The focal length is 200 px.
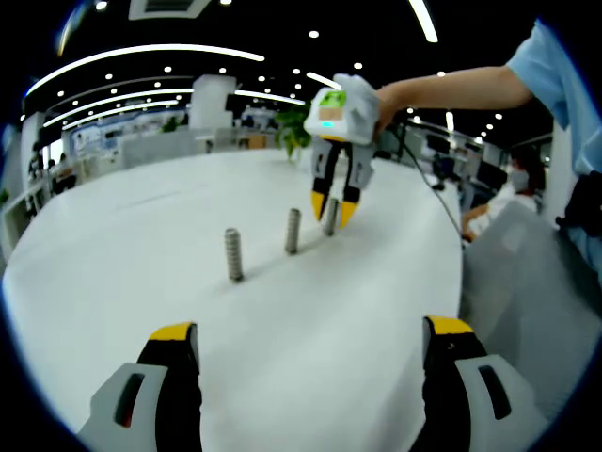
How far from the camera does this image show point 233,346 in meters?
0.131

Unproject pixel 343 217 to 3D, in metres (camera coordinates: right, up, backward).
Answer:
(0.052, 0.019, -0.277)

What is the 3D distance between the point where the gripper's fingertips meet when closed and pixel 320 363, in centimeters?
4.4

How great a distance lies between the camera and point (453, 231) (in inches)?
15.65

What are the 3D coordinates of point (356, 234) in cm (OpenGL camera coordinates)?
(8.3, -0.5, -32.3)

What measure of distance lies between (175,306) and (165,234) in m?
0.152

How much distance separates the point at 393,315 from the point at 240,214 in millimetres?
285

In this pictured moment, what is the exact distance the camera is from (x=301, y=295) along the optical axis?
19.2 cm

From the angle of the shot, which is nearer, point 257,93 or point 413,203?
point 413,203

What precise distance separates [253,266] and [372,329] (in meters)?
0.143

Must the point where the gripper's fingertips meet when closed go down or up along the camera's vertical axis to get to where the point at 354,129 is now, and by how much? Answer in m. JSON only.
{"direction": "up", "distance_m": 0.157}

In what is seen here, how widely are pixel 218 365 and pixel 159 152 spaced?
1.078 metres

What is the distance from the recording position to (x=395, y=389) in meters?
0.105

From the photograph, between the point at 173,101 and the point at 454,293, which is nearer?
the point at 454,293

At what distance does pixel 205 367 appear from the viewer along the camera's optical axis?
10.8cm

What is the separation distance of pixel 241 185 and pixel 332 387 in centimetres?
47.2

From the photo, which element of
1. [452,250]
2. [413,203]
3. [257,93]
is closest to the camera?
[452,250]

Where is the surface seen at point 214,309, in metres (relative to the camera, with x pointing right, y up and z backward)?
(-0.084, -0.072, -0.159)

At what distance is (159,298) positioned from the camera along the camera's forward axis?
0.495 ft

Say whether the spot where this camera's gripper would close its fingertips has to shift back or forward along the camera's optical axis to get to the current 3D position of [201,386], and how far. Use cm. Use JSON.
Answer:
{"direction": "back", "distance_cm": 2.3}

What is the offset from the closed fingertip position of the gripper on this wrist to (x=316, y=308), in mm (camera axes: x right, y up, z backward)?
(6, -15, -63)

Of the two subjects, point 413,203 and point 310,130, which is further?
point 413,203

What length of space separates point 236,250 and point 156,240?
16.3cm

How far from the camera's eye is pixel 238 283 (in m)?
0.193

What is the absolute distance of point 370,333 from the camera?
0.508ft

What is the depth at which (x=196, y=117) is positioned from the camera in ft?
12.031

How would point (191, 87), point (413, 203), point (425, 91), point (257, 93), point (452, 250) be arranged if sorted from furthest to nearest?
point (257, 93) > point (191, 87) > point (413, 203) > point (452, 250) > point (425, 91)
